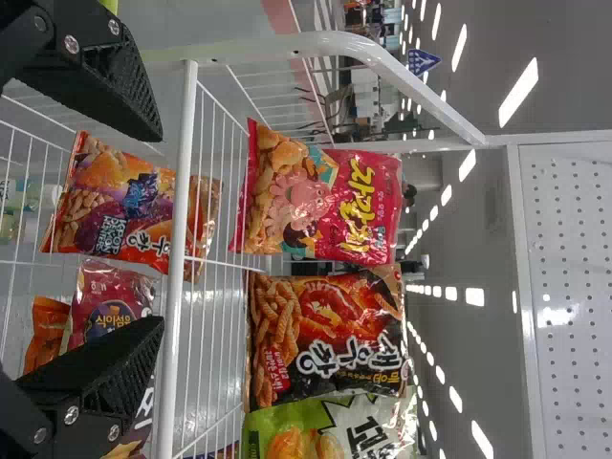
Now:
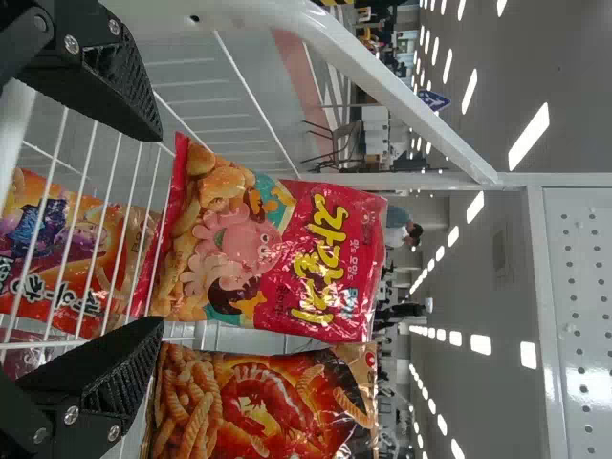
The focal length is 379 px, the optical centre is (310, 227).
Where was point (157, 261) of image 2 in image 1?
[245, 212]
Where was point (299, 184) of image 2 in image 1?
[338, 151]
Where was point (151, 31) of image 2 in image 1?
[266, 59]
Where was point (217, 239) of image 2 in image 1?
[287, 194]
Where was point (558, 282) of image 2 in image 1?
[529, 213]
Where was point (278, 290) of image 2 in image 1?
[331, 229]
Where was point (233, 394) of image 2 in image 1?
[307, 300]
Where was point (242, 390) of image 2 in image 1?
[313, 297]
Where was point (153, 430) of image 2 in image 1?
[253, 328]
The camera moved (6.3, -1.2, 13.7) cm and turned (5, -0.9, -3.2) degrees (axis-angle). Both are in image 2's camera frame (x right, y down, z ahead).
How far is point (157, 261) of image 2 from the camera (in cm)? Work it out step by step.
Same point in image 1: (245, 212)
Lens distortion: small
With the camera's turn undone = (245, 212) rotated by (-5, 0.9, 3.2) degrees = (251, 242)
Parallax in x = 251 - 157 = 94 px
Pixels from centre = 251 - 310 = -59 px
Depth = (focal length * move right - pixels from centre * move ahead) / parallax = (379 * 6.3 - (-59) * 13.7) / 94 = (2387.7 - (-808.3)) / 94 = 3196 / 94 = 34.0 cm
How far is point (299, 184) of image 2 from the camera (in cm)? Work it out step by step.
Same point in image 1: (338, 151)
Lens distortion: small
With the camera's turn undone = (338, 151) rotated by (-5, 0.9, 3.2) degrees = (347, 187)
Parallax in x = 347 - 299 = 48 px
Pixels from centre = 347 - 310 = 37 px
Depth = (focal length * move right - pixels from centre * move ahead) / parallax = (379 * 6.3 - 37 * 13.7) / 48 = (2387.7 - 506.9) / 48 = 1880.8 / 48 = 39.2 cm
